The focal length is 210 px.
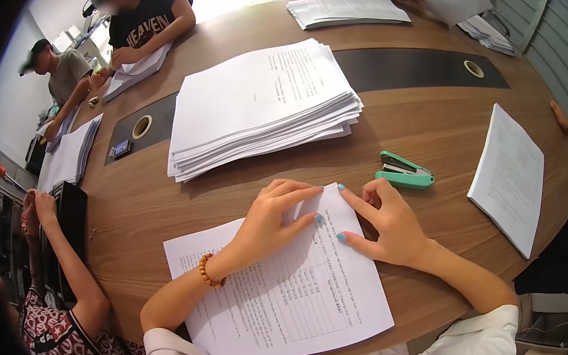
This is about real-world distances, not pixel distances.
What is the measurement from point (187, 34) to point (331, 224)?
745mm

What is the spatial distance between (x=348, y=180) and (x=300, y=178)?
71 mm

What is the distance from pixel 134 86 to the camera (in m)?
0.521

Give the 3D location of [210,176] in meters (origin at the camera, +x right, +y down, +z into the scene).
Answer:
(-0.124, -0.002, 0.341)

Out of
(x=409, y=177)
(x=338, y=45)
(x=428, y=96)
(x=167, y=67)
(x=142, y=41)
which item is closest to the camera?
(x=409, y=177)

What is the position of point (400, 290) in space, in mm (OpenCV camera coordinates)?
(156, 157, 227)

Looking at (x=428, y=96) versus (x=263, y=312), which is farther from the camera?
(x=428, y=96)

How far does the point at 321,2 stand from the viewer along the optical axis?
0.493m

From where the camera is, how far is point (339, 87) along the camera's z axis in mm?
297

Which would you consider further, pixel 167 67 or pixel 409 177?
pixel 167 67

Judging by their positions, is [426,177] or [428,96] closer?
[426,177]

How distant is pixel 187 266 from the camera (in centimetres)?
27.7

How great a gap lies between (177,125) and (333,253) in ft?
1.095

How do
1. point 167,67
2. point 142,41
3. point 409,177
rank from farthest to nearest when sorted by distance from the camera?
point 142,41 > point 167,67 > point 409,177

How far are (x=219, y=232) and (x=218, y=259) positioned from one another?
0.058 meters

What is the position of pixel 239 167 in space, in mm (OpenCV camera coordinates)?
(-73, -16, 337)

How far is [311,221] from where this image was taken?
0.848ft

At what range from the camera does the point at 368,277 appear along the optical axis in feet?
0.762

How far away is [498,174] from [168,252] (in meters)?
0.595

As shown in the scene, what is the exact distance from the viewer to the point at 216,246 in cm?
28.4

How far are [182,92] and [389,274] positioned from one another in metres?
0.490

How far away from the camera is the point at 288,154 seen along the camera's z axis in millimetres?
334

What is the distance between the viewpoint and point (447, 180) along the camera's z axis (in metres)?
0.264
